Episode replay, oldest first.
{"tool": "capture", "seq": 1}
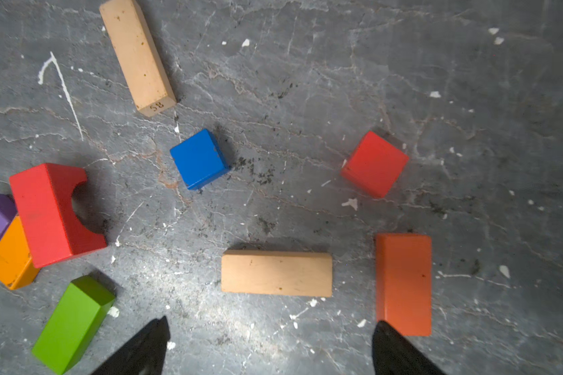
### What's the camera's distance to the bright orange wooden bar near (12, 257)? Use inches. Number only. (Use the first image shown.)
6.7

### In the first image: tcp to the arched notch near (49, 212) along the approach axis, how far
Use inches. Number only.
2.8

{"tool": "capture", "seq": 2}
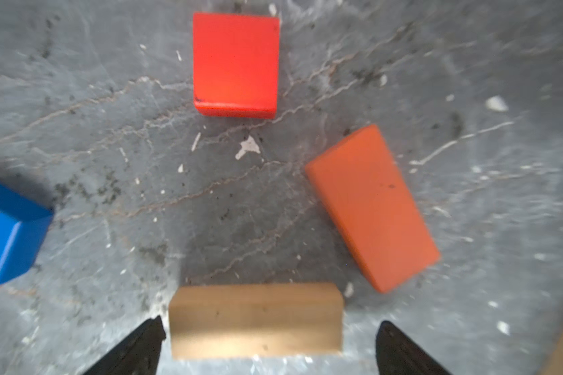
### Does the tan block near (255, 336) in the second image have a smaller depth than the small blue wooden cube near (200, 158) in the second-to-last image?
yes

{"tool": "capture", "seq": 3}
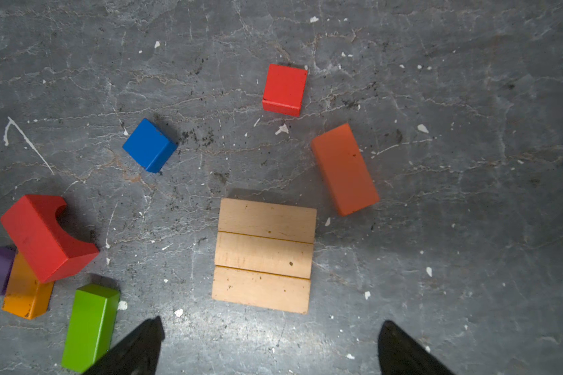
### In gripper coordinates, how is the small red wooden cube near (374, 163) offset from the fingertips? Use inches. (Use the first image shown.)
2.7 right / 1.7 up / 3.0 forward

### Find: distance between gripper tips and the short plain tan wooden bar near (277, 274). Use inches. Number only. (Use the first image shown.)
2.3

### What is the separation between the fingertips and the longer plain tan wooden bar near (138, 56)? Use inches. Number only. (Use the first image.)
7.2

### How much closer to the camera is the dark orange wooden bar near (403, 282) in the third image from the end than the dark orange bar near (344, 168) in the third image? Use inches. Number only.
0.9

